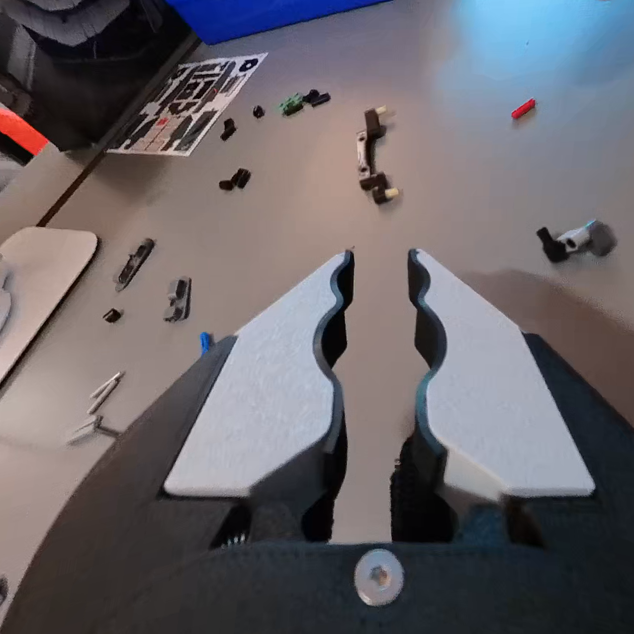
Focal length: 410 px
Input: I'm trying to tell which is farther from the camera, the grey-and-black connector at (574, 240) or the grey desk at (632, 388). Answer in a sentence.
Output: Of the grey-and-black connector at (574, 240) and the grey desk at (632, 388), the more distant from the viewpoint is the grey-and-black connector.
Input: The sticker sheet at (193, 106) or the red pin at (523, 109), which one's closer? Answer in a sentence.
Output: Between the red pin at (523, 109) and the sticker sheet at (193, 106), the one closer to the camera is the red pin.
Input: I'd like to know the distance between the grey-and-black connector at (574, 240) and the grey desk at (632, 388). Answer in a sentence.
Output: The actual distance between the grey-and-black connector at (574, 240) and the grey desk at (632, 388) is close to 6.5 cm.
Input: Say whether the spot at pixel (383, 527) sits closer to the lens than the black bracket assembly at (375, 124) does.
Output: Yes.
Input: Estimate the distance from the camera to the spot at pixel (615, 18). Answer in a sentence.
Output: From where the picture was taken, the spot at pixel (615, 18) is about 21.9 cm away.
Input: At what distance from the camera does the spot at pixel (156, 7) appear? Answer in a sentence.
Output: The depth of the spot at pixel (156, 7) is 53.2 cm.
